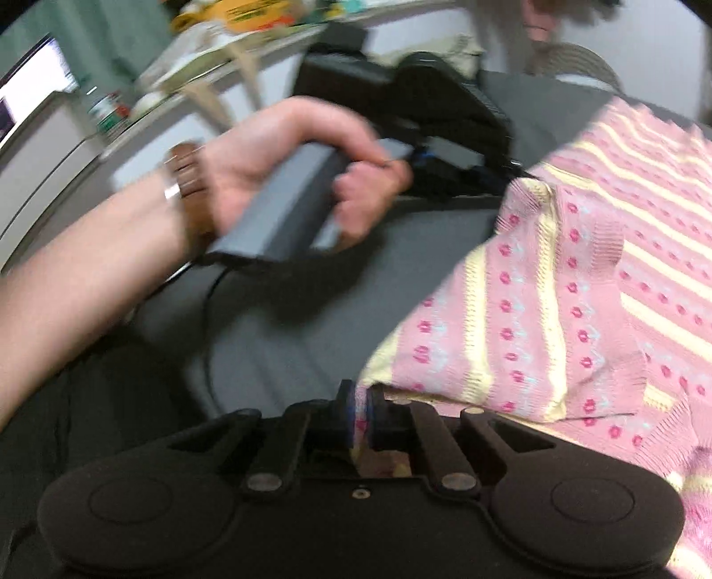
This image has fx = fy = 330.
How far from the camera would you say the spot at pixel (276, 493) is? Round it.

It's about 2 in away.

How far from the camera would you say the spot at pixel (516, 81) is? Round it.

It's about 15 in away.

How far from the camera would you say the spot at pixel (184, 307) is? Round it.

It's about 12 in away.

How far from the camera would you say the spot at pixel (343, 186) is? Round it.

It's about 6 in away.

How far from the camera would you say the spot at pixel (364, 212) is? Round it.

It's about 6 in away.

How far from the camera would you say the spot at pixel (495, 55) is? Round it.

It's about 41 in away.

